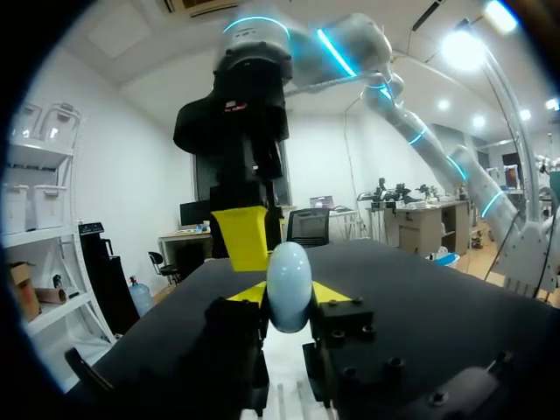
Prompt: Which is closest to the camera between point 287,175 and the case at 288,286?
Response: the case at 288,286

Prompt: Which is closest to the camera between point 310,126 and point 296,345?
Response: point 296,345

Prompt: Which is closest to the camera between point 187,77 and point 195,199?
Response: point 187,77

